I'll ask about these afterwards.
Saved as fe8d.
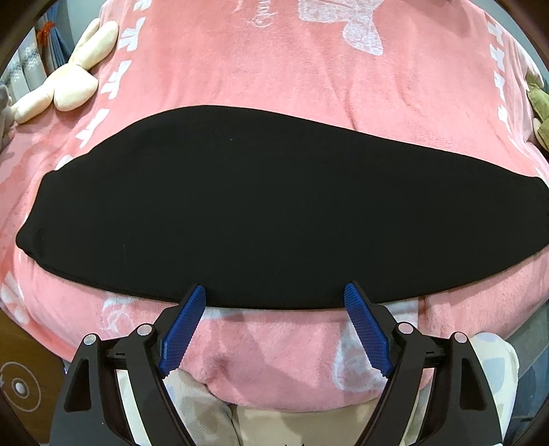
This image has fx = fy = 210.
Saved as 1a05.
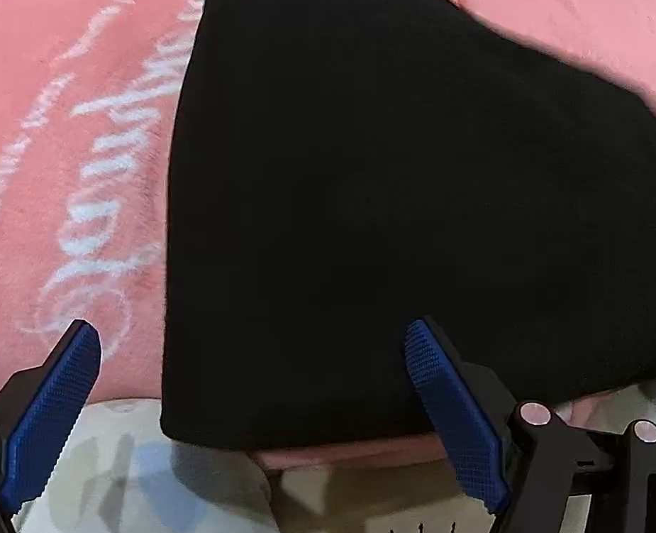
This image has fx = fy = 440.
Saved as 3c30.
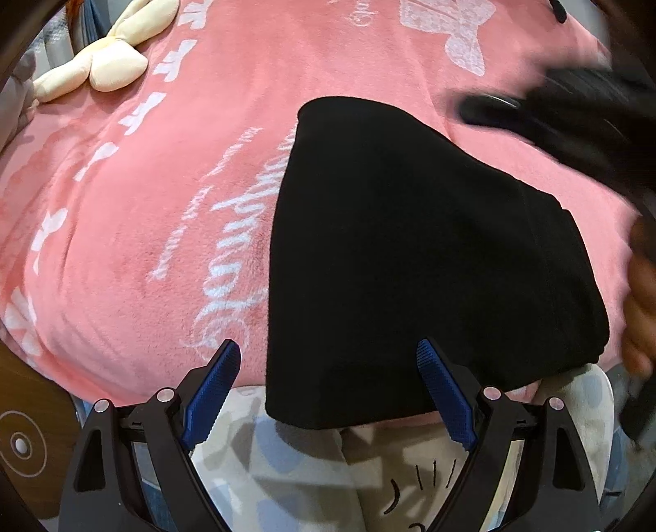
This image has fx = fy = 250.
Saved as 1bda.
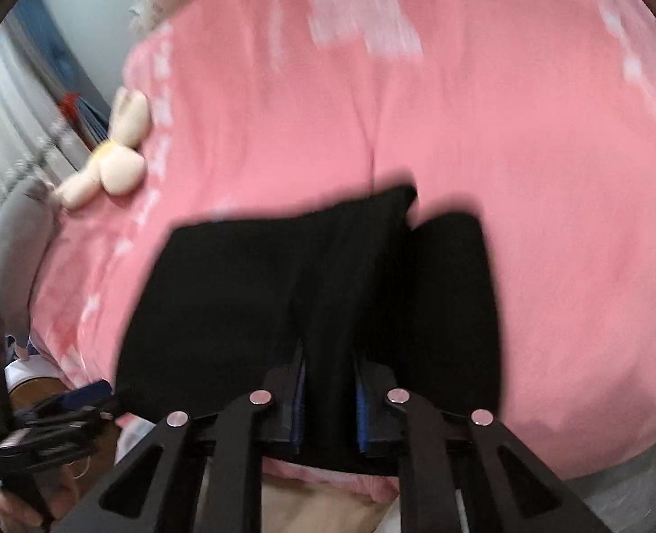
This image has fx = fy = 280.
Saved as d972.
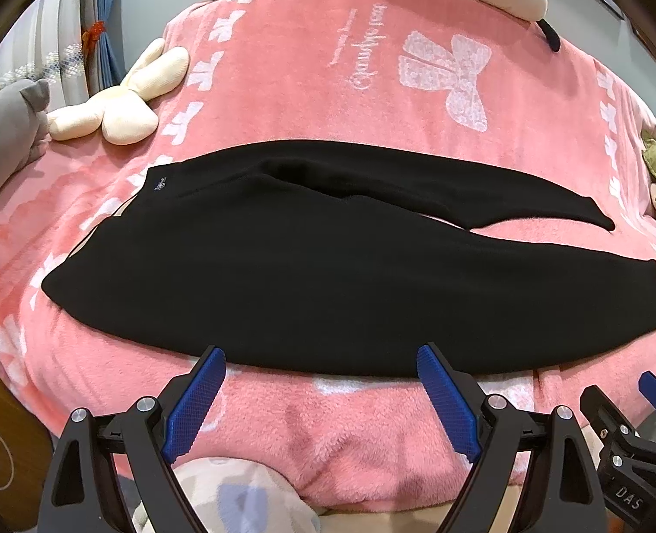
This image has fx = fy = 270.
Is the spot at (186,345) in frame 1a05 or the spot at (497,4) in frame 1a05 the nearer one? spot at (186,345) in frame 1a05
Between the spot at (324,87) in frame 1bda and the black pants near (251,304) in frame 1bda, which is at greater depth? spot at (324,87) in frame 1bda
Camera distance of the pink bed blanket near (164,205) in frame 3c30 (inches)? 7.7
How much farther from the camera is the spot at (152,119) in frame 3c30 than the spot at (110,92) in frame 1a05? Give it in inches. 4.3
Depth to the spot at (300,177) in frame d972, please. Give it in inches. 11.8
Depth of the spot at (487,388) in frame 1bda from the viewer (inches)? 4.7
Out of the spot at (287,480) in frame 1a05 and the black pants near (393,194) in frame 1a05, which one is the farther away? spot at (287,480) in frame 1a05
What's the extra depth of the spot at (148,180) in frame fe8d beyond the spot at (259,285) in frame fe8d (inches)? 1.6
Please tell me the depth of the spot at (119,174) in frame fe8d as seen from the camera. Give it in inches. 7.1
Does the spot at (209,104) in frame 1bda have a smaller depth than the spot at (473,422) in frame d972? no
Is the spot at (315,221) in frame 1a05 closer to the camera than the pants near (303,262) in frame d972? yes
